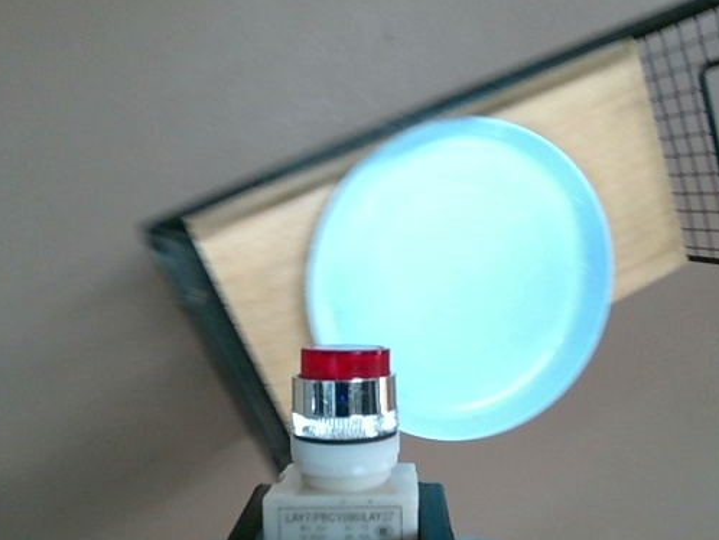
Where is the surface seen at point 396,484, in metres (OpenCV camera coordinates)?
(0.009, 0.054, 0.136)

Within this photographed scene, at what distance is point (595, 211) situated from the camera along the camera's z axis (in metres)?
0.332

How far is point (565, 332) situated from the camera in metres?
0.350

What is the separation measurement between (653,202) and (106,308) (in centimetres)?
40.5

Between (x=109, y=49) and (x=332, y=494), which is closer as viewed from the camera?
(x=332, y=494)

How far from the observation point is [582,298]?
347mm

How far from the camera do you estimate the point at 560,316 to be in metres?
0.351

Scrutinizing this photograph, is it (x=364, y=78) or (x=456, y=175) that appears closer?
(x=456, y=175)

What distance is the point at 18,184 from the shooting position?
0.418m

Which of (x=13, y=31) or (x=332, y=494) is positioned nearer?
(x=332, y=494)

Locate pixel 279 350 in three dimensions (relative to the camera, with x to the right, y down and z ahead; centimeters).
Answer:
(-4.5, 4.5, 31.5)

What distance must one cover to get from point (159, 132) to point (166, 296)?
4.97 inches

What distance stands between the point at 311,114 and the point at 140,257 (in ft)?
0.576

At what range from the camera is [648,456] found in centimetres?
58.6

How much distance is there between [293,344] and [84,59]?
271 mm

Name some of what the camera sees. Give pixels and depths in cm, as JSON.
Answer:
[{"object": "red button", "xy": [341, 442], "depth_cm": 13.2}]

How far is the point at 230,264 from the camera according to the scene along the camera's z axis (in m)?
0.303

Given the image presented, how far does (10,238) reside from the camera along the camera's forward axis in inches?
16.56
